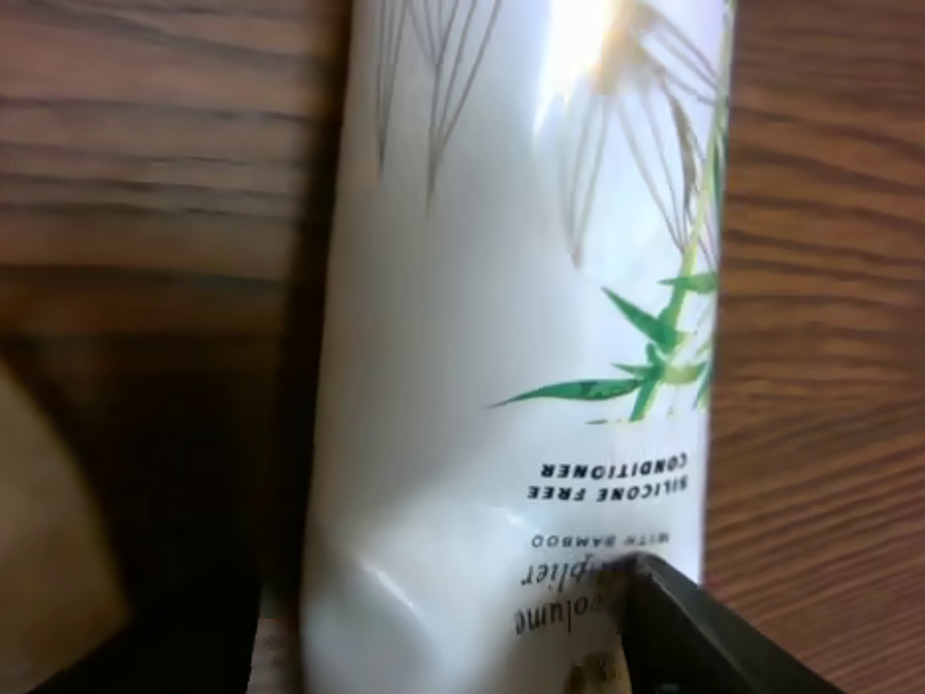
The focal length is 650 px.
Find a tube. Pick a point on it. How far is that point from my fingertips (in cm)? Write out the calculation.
Where the fingertips would meet: pixel (436, 590), depth ≈ 9.5 cm
Tube: pixel (502, 298), depth ≈ 7.5 cm
Forward = object depth - fingertip depth = 7.5 - 9.5 = -2.0 cm
Right of the fingertips ≈ 0.8 cm
Down from the fingertips ≈ -4.1 cm
Total distance = sqrt(forward^2 + right^2 + down^2) = sqrt((-2.0)^2 + 0.8^2 + (-4.1)^2) = 4.6 cm
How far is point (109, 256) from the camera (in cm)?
9.5
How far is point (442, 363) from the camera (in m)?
0.077
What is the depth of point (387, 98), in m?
0.080
